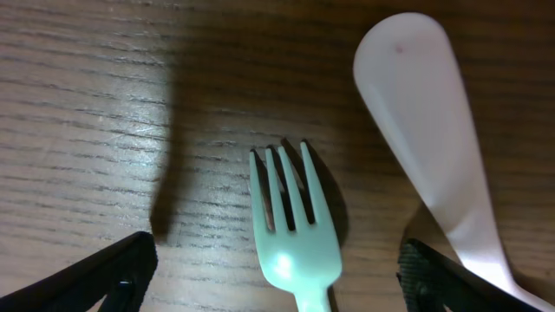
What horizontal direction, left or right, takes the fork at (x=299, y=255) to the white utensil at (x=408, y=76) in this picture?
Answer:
right
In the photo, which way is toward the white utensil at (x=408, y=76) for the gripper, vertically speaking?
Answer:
up
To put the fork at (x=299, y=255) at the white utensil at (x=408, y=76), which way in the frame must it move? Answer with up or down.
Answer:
up
